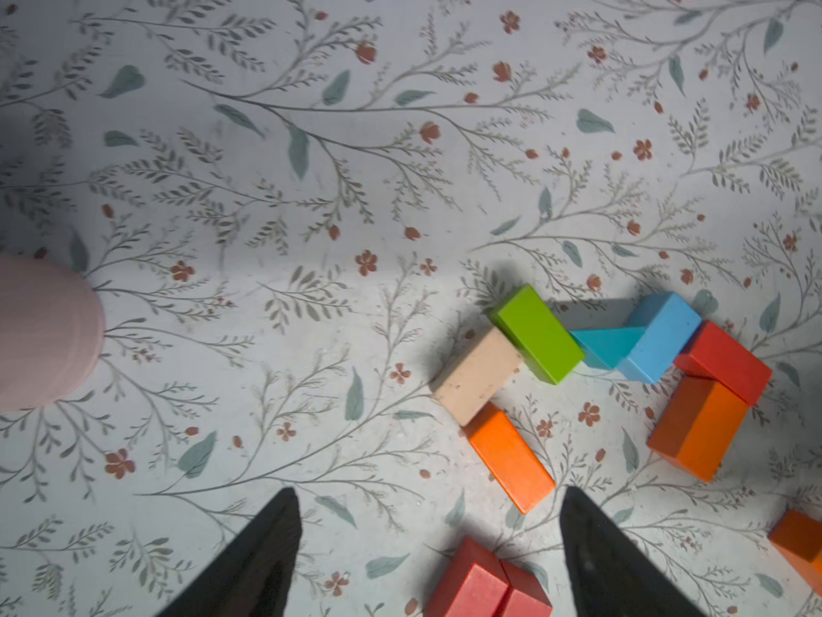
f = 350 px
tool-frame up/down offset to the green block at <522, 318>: 2.0 centimetres down
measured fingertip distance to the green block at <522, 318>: 15.3 centimetres
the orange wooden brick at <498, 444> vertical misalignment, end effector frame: 8.5 centimetres down
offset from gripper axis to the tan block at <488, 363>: 3.9 centimetres right, 4.3 centimetres down
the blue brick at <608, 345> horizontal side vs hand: right
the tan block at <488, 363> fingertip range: 13.6 centimetres
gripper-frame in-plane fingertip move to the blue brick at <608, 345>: 12.2 centimetres right, 3.8 centimetres down
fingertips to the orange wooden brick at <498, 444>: 13.8 centimetres
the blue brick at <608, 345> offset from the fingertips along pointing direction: 13.5 centimetres
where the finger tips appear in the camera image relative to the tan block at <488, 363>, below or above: below
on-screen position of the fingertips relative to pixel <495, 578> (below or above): above
